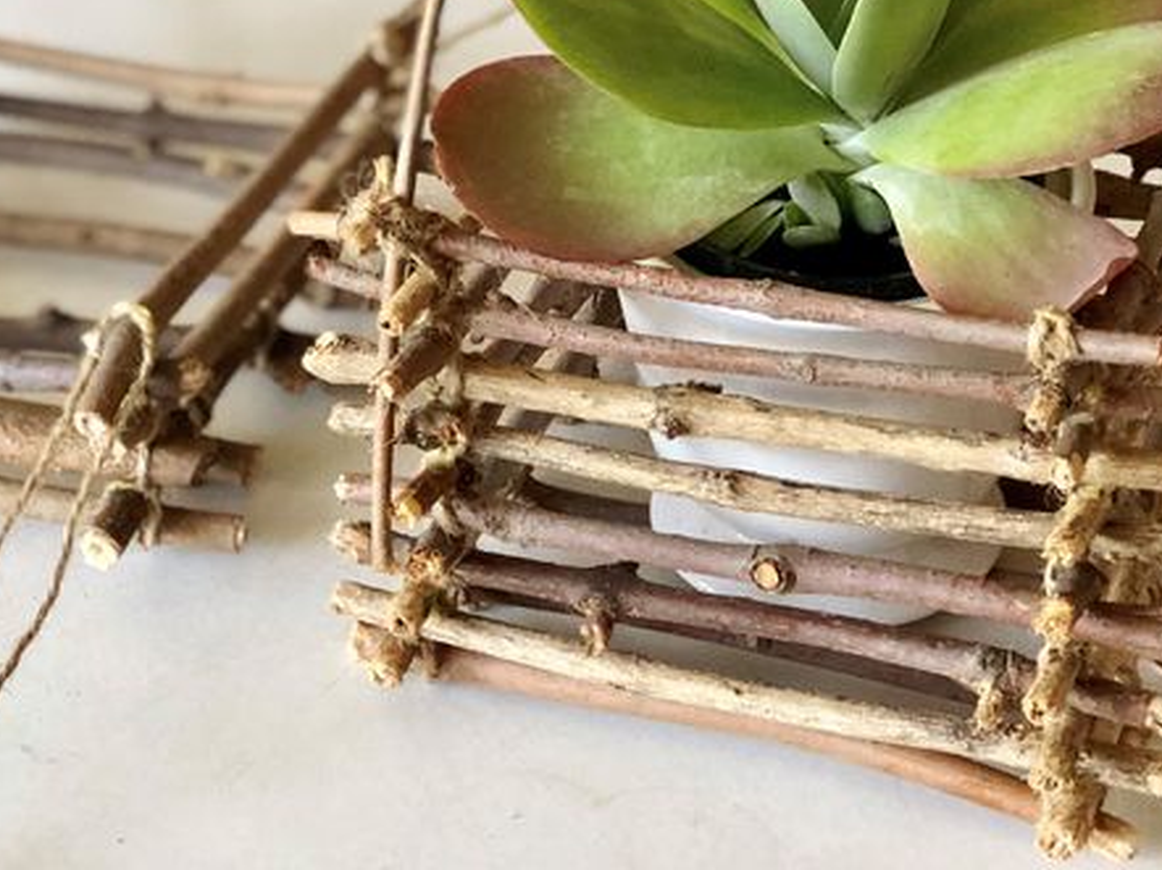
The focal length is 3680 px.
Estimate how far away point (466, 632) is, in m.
0.674
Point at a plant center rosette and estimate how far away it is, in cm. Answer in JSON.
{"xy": [834, 85], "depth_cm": 62.9}
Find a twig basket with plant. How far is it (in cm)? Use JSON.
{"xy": [834, 293], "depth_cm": 62.9}
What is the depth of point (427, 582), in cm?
66.8
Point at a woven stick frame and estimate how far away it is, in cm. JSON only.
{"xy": [1060, 458], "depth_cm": 60.8}
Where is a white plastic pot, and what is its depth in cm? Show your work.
Location: (818, 461)
Opposite edges: (629, 324), (997, 550)
Size in the image = sqrt((997 - 629)^2 + (550 - 324)^2) = 432 px
Real size: about 7.6 cm
Depth = focal length * real size / size in the image = 3680 * 7.6 / 432 = 64.7 cm
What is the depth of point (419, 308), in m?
0.629
